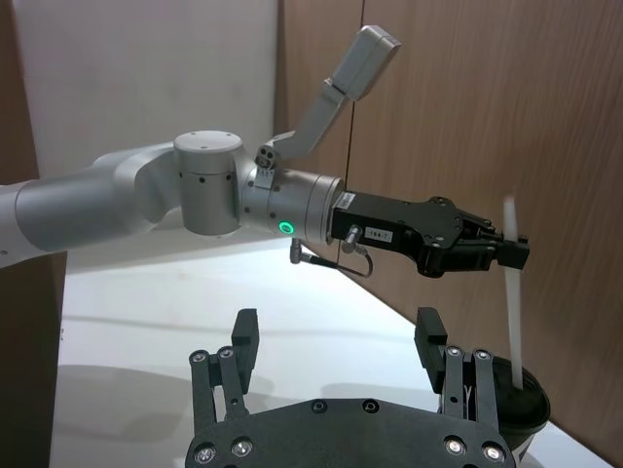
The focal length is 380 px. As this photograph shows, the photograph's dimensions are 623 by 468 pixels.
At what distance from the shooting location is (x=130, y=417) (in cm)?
42.9

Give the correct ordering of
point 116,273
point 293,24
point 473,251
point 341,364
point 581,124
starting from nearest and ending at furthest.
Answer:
point 473,251 < point 581,124 < point 341,364 < point 116,273 < point 293,24

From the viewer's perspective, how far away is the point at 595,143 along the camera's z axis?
38.4 centimetres

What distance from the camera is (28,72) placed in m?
0.755

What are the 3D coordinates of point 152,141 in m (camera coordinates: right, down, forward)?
(-0.386, -0.221, 0.912)

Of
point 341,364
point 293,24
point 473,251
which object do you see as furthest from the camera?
point 293,24

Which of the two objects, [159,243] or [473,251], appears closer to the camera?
[473,251]

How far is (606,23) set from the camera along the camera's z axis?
0.365m

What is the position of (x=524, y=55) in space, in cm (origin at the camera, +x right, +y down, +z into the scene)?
(24.2, -20.5, 43.4)

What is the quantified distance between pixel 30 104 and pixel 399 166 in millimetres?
752

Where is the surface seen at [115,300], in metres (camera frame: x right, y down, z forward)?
(-0.342, 0.115, 0.657)

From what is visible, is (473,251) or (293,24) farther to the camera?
(293,24)

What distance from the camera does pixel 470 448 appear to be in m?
0.099

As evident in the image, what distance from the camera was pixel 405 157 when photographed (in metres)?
0.619

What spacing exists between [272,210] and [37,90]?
0.755 m

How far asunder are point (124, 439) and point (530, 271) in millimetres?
498

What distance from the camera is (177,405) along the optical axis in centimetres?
44.9

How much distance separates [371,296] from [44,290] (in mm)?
726

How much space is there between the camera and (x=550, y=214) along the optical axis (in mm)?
431

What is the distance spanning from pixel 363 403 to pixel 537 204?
16.45 inches

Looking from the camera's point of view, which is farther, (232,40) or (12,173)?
(232,40)

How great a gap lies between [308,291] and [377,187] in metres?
0.231

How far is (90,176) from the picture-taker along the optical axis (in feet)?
1.069
